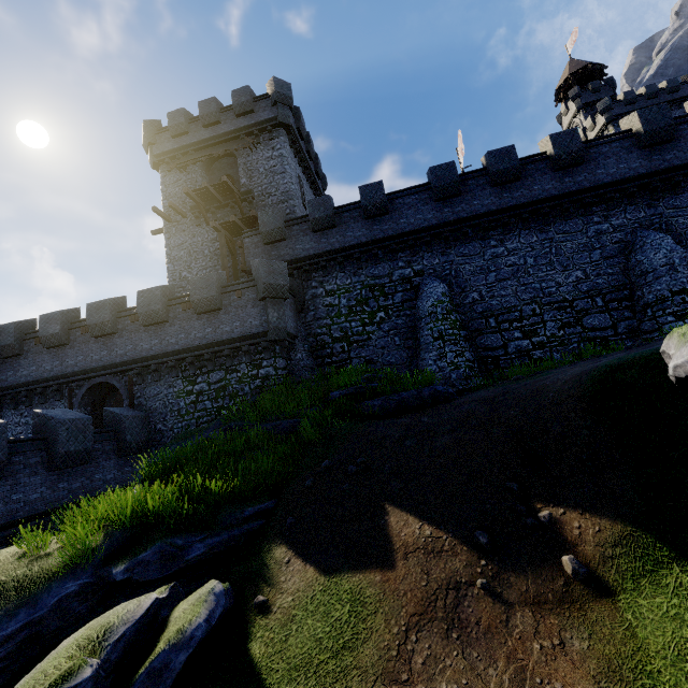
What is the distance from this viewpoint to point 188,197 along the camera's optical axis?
2227cm

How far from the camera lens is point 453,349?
53.2 feet

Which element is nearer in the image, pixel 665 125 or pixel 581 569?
pixel 581 569

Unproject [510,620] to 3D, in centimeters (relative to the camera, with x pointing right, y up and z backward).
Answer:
(239, -398, -494)

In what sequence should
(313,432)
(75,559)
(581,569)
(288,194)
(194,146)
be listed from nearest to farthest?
1. (581,569)
2. (75,559)
3. (313,432)
4. (288,194)
5. (194,146)

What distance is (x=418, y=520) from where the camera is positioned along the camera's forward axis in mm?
6828

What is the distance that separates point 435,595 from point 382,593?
86 centimetres

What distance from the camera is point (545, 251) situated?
1756 cm

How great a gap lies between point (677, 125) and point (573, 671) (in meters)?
23.5

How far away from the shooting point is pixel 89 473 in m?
13.8

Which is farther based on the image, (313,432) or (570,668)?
(313,432)

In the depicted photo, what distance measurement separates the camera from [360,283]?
19.2 metres

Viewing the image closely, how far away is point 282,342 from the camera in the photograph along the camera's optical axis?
1695 centimetres

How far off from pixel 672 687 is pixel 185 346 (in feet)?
58.6

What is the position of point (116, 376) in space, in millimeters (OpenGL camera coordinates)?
(-11959, -1725, -18094)

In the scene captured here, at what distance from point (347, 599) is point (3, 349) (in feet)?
75.4

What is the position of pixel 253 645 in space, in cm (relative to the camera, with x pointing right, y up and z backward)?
(-140, -466, -531)

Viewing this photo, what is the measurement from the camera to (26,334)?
1916cm

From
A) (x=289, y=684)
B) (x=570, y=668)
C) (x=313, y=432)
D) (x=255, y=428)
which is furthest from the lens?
(x=255, y=428)

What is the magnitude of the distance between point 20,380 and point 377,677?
906 inches

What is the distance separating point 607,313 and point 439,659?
17495mm

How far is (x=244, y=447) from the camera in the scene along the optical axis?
37.2ft

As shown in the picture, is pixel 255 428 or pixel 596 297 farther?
pixel 596 297
